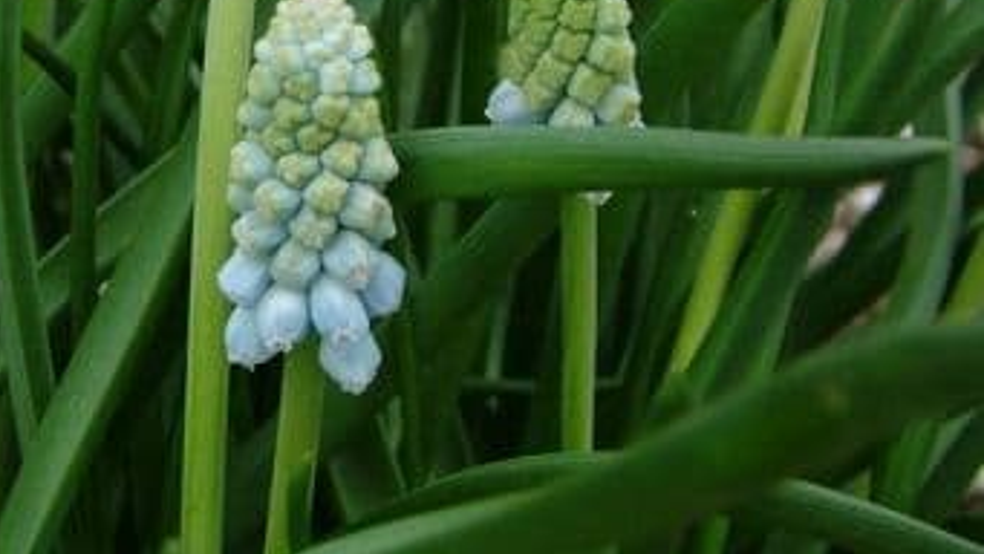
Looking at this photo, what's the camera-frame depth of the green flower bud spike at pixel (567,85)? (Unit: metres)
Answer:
0.33 metres from the camera.
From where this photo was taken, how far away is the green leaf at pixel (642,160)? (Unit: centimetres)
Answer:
I'd say 31 centimetres.
